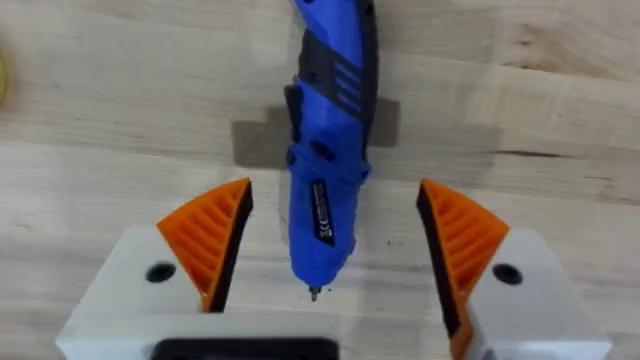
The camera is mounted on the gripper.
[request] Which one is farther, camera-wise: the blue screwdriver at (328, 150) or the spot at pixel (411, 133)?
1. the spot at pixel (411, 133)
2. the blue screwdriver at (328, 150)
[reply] 1. the spot at pixel (411, 133)
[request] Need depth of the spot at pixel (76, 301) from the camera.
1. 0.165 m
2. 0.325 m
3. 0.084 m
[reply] 2. 0.325 m
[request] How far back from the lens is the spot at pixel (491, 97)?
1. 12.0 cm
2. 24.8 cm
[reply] 2. 24.8 cm
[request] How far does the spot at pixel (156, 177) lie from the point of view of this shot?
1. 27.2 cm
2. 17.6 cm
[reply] 1. 27.2 cm
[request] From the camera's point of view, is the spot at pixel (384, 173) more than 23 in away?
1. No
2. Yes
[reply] 1. No
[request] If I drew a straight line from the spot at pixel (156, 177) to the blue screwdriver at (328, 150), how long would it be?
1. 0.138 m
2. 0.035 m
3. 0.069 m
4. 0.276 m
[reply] 1. 0.138 m
